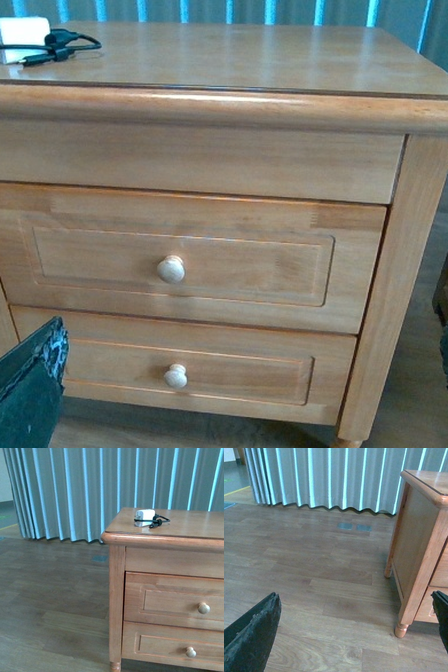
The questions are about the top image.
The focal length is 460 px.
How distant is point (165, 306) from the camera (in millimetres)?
464

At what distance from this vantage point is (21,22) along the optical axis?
0.393 meters

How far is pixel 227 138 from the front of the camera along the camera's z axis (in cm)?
35.7

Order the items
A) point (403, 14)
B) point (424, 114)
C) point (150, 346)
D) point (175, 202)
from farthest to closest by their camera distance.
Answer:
point (403, 14), point (150, 346), point (175, 202), point (424, 114)

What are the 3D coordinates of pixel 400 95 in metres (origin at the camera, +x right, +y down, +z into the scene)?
(0.126, -0.092, 0.329)

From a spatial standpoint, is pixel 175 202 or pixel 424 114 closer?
pixel 424 114

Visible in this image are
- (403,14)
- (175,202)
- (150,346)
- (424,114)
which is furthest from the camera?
(403,14)

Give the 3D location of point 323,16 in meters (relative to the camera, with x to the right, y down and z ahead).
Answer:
(0.317, -0.662, 1.462)

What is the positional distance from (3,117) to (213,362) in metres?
0.323

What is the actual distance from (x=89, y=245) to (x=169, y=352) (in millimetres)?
154

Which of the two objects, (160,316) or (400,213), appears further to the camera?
(160,316)

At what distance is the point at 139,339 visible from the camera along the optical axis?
495 mm

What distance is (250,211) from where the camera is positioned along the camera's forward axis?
39.4cm

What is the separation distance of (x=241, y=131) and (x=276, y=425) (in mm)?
483

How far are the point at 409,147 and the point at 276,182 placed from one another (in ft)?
0.340

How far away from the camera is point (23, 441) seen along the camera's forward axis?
78 millimetres

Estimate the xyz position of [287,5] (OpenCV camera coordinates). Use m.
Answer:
(0.204, -0.697, 1.455)

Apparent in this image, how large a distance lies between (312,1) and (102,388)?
4.384 feet

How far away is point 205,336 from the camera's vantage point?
48.1cm

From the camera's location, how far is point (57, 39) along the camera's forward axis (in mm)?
413

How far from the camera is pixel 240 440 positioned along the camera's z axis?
64.1cm

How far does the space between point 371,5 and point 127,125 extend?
134.0 centimetres

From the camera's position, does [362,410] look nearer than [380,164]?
No
